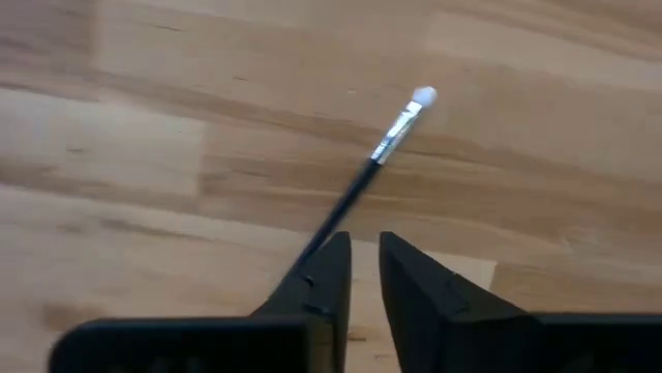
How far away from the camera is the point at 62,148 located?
15.4 cm

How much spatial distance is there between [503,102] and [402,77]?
0.155 ft

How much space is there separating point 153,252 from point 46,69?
3.70 inches

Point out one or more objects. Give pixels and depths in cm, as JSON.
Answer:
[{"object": "dark-handled brush", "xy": [367, 171], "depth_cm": 15.7}]

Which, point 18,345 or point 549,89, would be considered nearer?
point 549,89

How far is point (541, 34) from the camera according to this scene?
146 millimetres

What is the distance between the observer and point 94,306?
0.552 feet

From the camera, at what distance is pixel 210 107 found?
0.496ft

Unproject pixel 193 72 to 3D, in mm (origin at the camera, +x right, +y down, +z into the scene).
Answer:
(-64, -51, 148)

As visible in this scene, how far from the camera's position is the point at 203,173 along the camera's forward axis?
157mm

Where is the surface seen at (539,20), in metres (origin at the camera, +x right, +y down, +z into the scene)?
(0.088, -0.072, 0.145)

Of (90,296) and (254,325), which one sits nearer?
(254,325)

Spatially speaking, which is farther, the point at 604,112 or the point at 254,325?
the point at 604,112

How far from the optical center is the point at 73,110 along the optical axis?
0.15 meters

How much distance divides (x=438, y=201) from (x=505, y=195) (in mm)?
32

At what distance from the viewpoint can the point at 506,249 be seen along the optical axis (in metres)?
0.16

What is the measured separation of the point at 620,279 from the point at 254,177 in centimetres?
18.8

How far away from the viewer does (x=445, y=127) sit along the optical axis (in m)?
0.15
